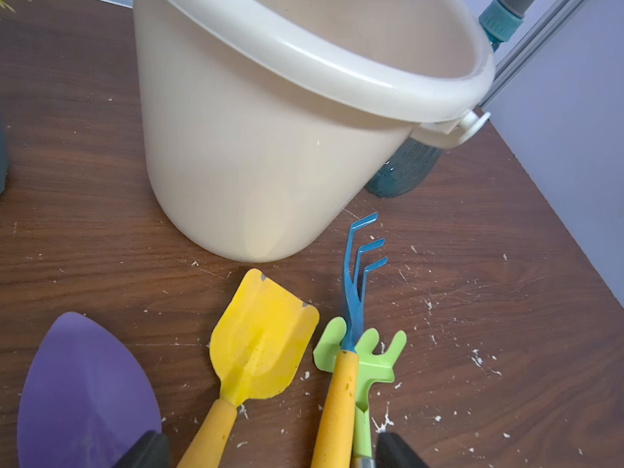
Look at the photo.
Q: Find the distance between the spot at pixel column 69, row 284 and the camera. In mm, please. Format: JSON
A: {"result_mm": 193}
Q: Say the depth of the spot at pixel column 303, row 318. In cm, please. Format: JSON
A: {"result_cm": 25}
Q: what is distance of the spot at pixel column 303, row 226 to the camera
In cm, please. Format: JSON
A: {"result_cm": 23}
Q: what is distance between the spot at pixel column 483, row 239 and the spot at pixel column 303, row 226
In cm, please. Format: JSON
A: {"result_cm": 34}
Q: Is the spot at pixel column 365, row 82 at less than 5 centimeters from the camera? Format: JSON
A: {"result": false}
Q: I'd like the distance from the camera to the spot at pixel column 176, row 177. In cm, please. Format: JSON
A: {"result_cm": 20}
